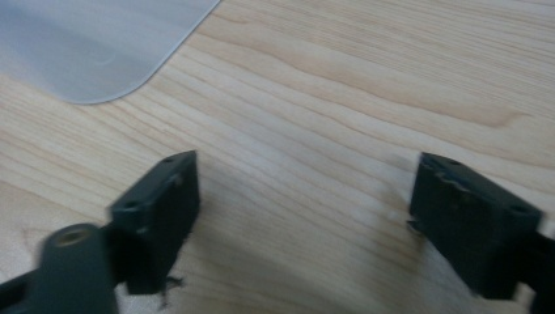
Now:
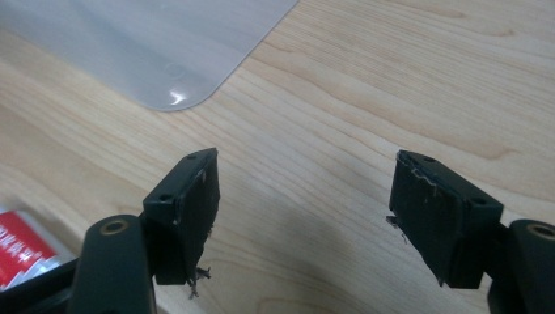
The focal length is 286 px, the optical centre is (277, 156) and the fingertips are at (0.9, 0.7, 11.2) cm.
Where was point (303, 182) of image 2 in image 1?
[263, 175]
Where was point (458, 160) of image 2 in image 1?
[456, 131]
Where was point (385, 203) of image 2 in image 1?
[372, 194]
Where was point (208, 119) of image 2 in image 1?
[144, 109]
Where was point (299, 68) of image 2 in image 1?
[255, 41]
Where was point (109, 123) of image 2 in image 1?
[17, 125]
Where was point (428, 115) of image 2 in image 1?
[415, 81]
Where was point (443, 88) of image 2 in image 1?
[429, 49]
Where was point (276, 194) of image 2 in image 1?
[230, 193]
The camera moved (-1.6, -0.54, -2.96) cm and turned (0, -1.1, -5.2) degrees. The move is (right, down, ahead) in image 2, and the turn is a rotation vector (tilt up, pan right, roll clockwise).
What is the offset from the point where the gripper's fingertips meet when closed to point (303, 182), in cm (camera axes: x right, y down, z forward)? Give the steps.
Same point in image 1: (263, 175)
Lens distortion: small
Corrected for the turn = (263, 175) rotated by (0, 1.1, 5.2) degrees = (267, 174)
Disparity in x = 267 - 303 = -36 px
Pixels from centre = 267 - 277 = -10 px
Depth = (focal length × move right - pixels from centre × move ahead) / disparity = (286 × (-1.6) - (-10) × (-2.96)) / (-36) = (-457.6 - 29.6) / (-36) = -487.2 / (-36) = 13.5 cm
Right of the camera = (x - centre x) × depth / focal length = (303 - 277) × 13.5 / 286 = 1.2 cm
Down from the camera = (y - centre y) × depth / focal length = (182 - 156) × 13.5 / 286 = 1.2 cm
Offset = (right, down, depth) - fingertips = (1.2, 1.2, 13.5) - (0.9, 0.7, 11.2) = (0.3, 0.5, 2.3) cm
Is that point where the fingertips would close? no
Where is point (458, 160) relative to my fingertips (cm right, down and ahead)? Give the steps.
Same point in image 1: (456, 131)
Lens distortion: small
Corrected for the turn = (456, 131) rotated by (0, 1.1, 5.2) degrees = (465, 147)
Disparity in y = 147 - 160 = -13 px
Pixels from centre = 147 - 156 = -9 px
Depth = (focal length × move down - pixels from centre × move ahead) / disparity = (286 × (-0.54) - (-9) × (-2.96)) / (-13) = (-154.44 - 26.64) / (-13) = -181.08 / (-13) = 13.9 cm
Right of the camera = (x - centre x) × depth / focal length = (458 - 277) × 13.9 / 286 = 8.8 cm
Down from the camera = (y - centre y) × depth / focal length = (160 - 156) × 13.9 / 286 = 0.2 cm
Offset = (right, down, depth) - fingertips = (8.8, 0.2, 13.9) - (0.9, 0.7, 11.2) = (7.9, -0.5, 2.7) cm
Is that point where the fingertips would close? no
